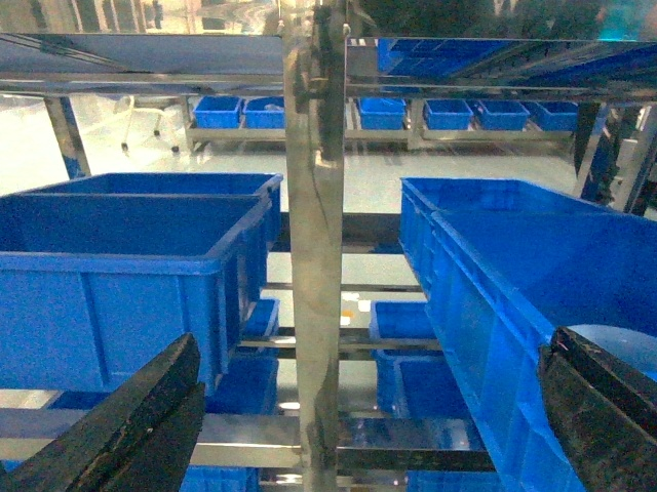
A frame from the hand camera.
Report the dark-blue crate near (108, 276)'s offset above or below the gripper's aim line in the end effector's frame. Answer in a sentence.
Shift 16.2 cm down.
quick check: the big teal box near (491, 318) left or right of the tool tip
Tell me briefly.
Right!
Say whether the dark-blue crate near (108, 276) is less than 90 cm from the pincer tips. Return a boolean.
true
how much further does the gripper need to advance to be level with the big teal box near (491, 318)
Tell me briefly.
The big teal box near (491, 318): 23.9 cm.
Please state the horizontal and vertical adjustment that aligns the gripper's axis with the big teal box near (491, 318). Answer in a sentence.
Move the gripper 14.1 cm right and 18.8 cm down.
